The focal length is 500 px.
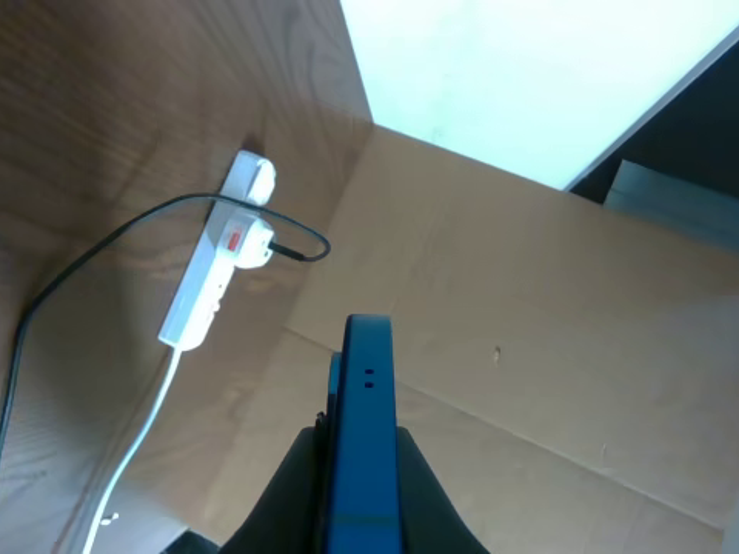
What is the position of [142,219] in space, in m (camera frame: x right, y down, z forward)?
(-0.176, -0.045, 0.381)

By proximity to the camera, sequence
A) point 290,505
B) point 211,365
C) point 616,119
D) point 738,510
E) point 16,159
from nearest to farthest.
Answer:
point 290,505
point 16,159
point 616,119
point 211,365
point 738,510

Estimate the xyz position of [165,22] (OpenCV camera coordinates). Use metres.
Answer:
(-0.132, -0.165, 0.319)

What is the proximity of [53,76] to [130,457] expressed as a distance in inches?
16.06

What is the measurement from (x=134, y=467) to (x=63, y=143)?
0.397m

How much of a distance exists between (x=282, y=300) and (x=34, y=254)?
1.742 feet

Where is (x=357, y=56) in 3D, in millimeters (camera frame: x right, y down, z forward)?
(-16, -305, 688)

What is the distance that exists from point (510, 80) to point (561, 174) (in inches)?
10.15

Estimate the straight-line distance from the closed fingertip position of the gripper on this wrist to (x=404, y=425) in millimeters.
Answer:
773

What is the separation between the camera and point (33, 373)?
33.3 cm

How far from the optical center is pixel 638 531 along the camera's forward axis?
0.769 metres

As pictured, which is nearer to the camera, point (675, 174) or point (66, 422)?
point (66, 422)

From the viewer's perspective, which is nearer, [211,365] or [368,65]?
[211,365]

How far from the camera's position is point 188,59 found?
0.357 m

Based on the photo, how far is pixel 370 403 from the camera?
0.087 metres

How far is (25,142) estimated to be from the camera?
25.8 centimetres

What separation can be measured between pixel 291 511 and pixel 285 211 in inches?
24.96

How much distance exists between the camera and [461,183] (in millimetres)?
880

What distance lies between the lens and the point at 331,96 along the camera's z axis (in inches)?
26.10

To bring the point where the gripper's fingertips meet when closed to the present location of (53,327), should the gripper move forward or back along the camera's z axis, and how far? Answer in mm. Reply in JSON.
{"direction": "forward", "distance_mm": 239}

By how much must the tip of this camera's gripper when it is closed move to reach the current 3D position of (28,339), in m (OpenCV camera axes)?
(-0.219, 0.007, 0.222)

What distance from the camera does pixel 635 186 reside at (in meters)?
0.835

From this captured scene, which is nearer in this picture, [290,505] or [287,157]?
[290,505]

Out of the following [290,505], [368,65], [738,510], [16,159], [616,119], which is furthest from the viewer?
[738,510]

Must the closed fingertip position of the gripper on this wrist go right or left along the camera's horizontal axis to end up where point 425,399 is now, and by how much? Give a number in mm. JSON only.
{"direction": "right", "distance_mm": 97}

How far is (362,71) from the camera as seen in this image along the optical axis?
730mm

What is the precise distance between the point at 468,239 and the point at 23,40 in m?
0.714
